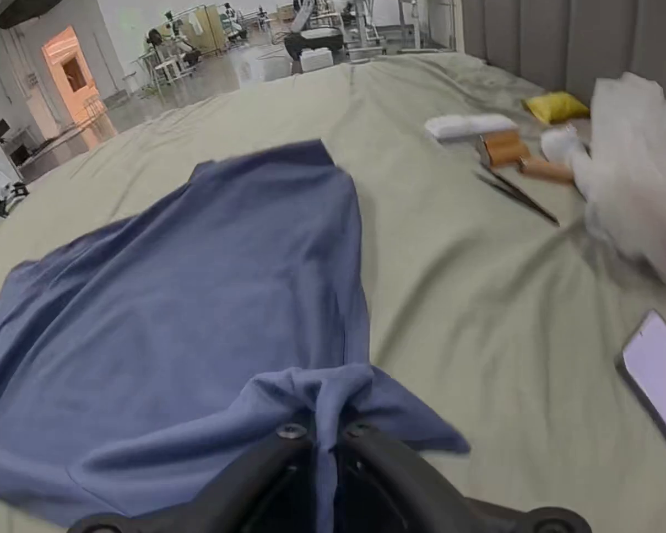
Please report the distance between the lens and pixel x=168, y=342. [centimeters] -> It's 22.8 centimeters away.
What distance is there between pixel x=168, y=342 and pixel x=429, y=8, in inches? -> About 169.1 inches, straight-line.
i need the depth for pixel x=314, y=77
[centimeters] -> Maybe 76.7 centimeters.
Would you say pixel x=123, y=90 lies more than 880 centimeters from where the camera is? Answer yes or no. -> no
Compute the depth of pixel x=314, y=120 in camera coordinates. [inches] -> That's 20.7 inches.
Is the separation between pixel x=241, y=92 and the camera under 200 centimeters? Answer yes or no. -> yes
